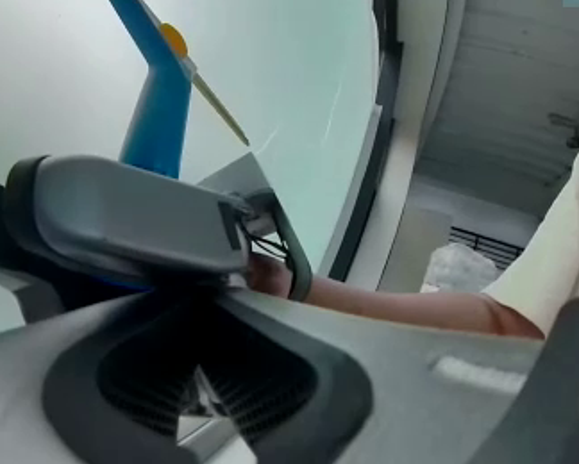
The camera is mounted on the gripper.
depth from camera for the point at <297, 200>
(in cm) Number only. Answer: 63.8
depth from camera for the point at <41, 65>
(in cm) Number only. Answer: 8.6
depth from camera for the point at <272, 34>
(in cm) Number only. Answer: 29.3
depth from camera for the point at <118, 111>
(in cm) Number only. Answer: 14.9
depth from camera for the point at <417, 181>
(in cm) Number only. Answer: 371.5
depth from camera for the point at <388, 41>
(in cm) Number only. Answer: 155.0
